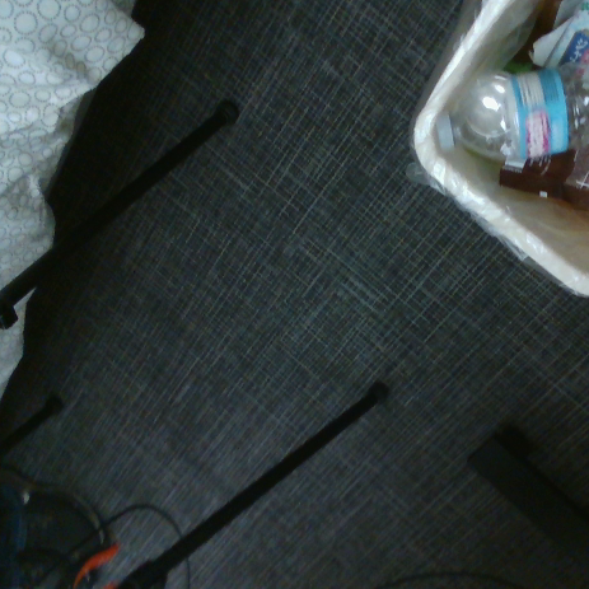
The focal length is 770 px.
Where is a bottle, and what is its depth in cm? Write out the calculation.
Position in the image: (533, 115)
Endpoints: (566, 66), (575, 148)
Size in the image = sqrt((575 - 566)^2 + (148 - 66)^2) = 82 px
Physical size ≈ 6.5 cm
Depth = focal length * physical size / size in the image = 770 * 6.5 / 82 = 61.0 cm
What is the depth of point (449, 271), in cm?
103.5
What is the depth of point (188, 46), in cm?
103.6
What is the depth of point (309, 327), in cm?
115.0
